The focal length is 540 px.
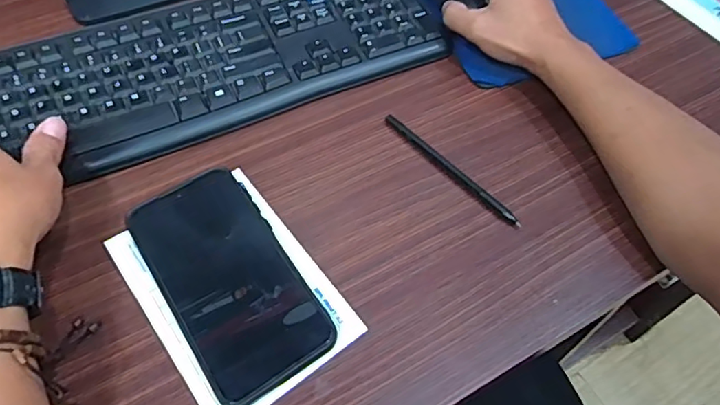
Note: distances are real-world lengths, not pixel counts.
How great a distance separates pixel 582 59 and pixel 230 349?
339 millimetres

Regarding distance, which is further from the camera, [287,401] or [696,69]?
[696,69]

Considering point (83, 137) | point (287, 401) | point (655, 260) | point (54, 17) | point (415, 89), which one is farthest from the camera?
point (54, 17)

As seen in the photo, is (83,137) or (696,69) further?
(696,69)

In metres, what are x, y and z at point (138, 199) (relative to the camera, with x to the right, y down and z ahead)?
(-0.164, -0.003, 0.414)

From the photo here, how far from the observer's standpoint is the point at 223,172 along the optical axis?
1.334 feet

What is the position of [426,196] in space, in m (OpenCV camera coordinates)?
(0.051, -0.004, 0.417)

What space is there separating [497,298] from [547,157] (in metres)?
0.13

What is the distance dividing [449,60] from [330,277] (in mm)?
238

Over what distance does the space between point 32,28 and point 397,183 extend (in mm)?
383

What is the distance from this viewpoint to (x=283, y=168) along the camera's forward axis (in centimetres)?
42.8

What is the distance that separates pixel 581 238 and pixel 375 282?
0.515 ft

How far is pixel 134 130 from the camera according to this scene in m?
0.43

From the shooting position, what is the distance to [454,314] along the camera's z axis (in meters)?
0.36

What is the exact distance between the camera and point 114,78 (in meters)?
0.45

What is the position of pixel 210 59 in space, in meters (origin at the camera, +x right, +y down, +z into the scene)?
(-0.127, -0.122, 0.467)

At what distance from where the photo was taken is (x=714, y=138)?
36.3cm

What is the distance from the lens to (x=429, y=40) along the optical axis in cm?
48.4

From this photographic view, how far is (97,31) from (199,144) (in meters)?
0.14

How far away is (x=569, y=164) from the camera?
1.402 ft

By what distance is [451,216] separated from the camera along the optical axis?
1.329 feet

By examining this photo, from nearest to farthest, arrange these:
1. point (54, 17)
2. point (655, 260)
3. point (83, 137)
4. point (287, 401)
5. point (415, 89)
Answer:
point (287, 401), point (655, 260), point (83, 137), point (415, 89), point (54, 17)
